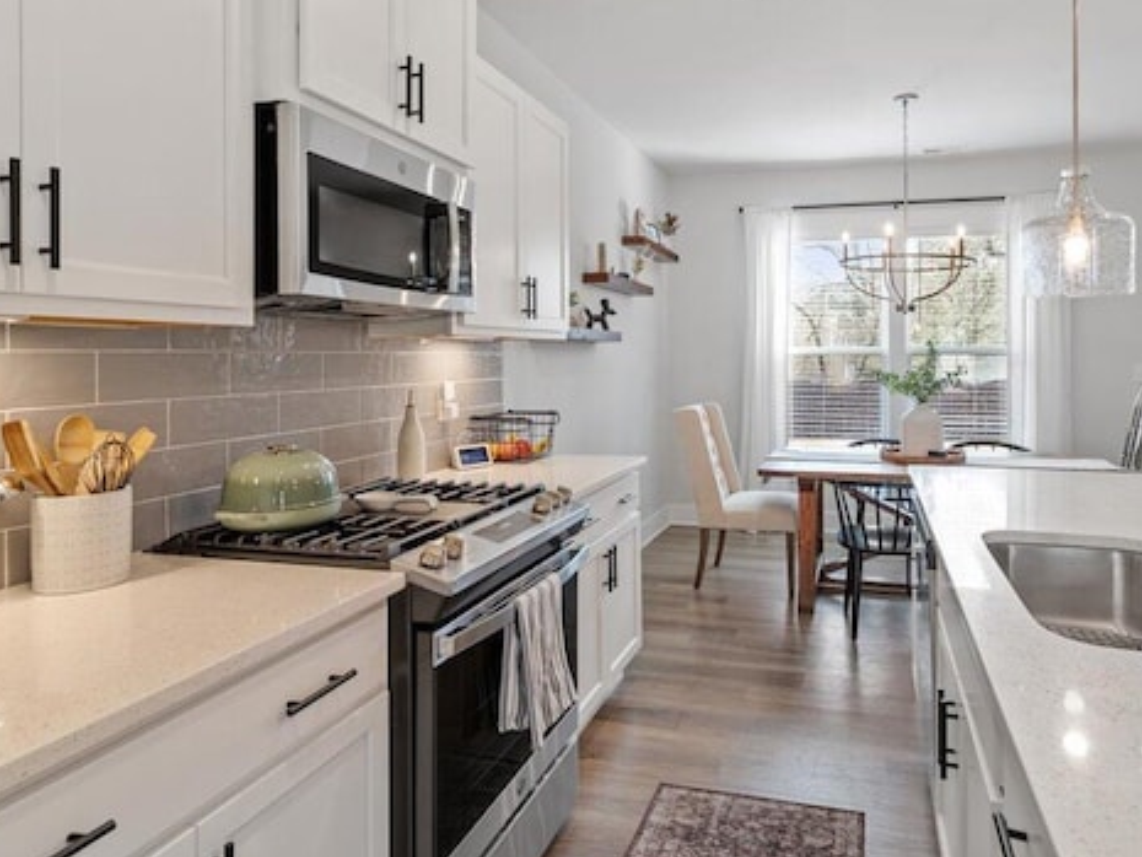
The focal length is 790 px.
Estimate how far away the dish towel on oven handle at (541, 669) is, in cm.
182.9
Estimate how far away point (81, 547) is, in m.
1.35
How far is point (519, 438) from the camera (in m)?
3.09
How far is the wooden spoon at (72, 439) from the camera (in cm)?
139.8
